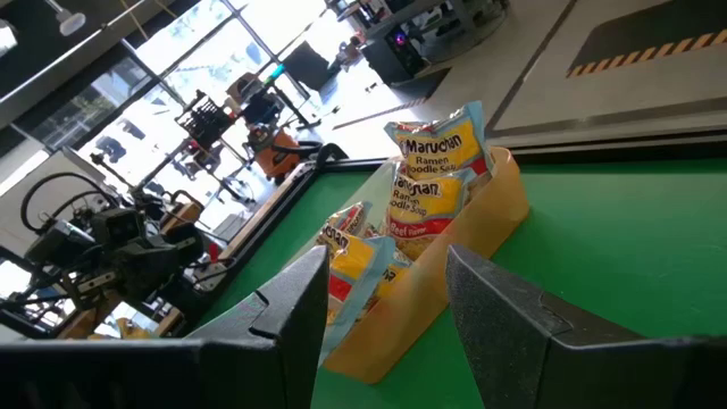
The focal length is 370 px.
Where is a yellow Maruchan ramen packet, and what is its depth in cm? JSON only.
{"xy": [443, 145], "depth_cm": 39.6}
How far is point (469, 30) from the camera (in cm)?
377.1
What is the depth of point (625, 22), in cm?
221.7
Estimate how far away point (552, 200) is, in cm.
34.8
